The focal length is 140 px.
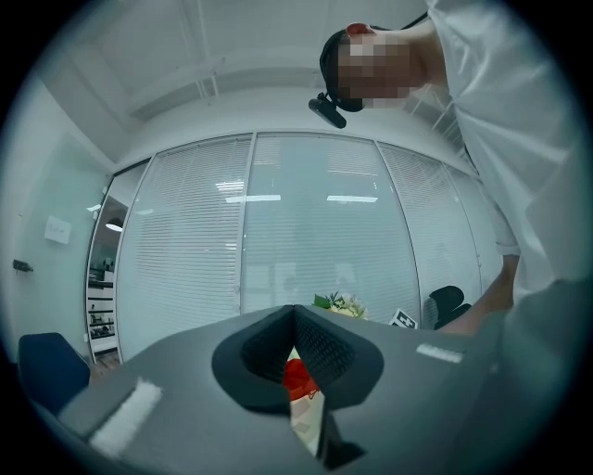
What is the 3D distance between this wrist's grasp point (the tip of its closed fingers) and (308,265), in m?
0.620

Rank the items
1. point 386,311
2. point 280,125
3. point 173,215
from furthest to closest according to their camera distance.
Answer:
point 280,125, point 173,215, point 386,311

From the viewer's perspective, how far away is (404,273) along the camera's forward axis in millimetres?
732

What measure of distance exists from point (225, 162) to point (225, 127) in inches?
18.82

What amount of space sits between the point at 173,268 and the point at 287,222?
74.6 cm

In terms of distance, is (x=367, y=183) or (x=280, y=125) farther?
(x=280, y=125)

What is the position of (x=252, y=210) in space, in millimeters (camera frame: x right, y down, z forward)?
(-261, -158, 796)

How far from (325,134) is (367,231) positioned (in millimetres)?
905

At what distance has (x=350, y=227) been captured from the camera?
2.612 ft

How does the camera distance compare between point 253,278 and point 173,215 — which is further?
point 173,215

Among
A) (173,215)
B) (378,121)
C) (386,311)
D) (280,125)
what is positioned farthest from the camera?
(378,121)

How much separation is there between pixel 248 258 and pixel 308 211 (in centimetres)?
42.4

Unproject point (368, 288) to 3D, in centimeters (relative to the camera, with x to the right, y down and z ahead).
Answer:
(39.3, 28.7, 69.5)

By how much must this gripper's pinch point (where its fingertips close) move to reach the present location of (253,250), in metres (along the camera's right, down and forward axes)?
(-0.241, 0.017, 0.619)

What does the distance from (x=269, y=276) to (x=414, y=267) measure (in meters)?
0.912

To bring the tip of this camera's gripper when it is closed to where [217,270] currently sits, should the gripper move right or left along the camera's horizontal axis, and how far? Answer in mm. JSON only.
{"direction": "left", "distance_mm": 436}

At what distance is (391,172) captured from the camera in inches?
38.12

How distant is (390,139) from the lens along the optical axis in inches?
43.96

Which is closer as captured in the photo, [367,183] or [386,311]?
[386,311]

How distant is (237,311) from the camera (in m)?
0.620

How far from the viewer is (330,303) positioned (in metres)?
0.504

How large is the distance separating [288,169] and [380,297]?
0.983 meters

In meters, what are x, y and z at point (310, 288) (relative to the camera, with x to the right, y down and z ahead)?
(0.071, 0.261, 0.686)

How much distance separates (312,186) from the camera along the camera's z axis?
0.867 meters

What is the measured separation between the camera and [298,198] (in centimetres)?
83.2

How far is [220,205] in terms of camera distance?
0.801 metres

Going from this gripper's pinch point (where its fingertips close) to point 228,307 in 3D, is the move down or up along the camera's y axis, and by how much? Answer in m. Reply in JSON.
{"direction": "down", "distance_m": 0.307}
